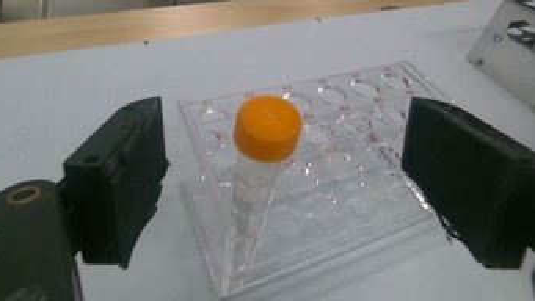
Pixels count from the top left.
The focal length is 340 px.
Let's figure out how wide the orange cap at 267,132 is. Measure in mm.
20 mm
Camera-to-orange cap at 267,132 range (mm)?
103 mm
